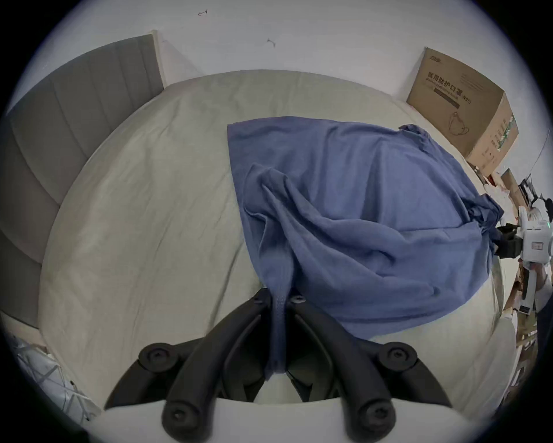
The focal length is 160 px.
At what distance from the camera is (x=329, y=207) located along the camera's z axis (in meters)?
0.170

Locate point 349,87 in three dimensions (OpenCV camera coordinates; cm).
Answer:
(31.3, -57.7, 51.3)

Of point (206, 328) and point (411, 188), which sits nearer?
point (206, 328)

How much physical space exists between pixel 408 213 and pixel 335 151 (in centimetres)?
13.3

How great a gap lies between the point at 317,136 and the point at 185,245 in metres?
0.236

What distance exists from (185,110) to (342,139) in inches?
14.52

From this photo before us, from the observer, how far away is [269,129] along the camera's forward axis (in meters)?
0.244

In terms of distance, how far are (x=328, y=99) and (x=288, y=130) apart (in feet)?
0.846

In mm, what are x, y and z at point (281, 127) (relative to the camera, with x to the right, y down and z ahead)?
(8, -158, 248)

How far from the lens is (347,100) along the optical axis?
38.9cm

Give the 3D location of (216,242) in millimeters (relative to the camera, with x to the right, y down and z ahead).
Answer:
(-57, 20, 149)

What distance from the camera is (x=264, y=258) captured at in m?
0.133

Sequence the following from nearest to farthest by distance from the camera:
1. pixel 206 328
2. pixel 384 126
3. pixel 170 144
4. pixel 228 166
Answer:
pixel 206 328 → pixel 228 166 → pixel 170 144 → pixel 384 126

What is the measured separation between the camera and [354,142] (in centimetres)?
23.2

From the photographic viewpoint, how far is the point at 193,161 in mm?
205

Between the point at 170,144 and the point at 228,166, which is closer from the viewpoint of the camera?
the point at 228,166

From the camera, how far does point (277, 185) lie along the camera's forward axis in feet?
0.545

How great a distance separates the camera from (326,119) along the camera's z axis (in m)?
0.277

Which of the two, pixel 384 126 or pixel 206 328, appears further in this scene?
pixel 384 126

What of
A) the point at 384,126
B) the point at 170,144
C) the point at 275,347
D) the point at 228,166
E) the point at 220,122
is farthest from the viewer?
the point at 384,126

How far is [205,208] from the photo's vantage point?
16.7 centimetres

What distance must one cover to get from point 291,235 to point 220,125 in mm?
252
